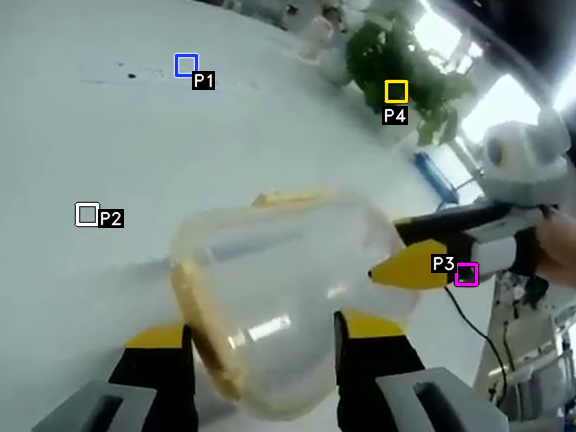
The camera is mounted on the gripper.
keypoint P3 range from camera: 135 mm.
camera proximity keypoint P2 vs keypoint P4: Keypoint P2.
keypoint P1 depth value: 335 mm.
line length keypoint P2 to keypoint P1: 293 mm.
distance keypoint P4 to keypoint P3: 525 mm.
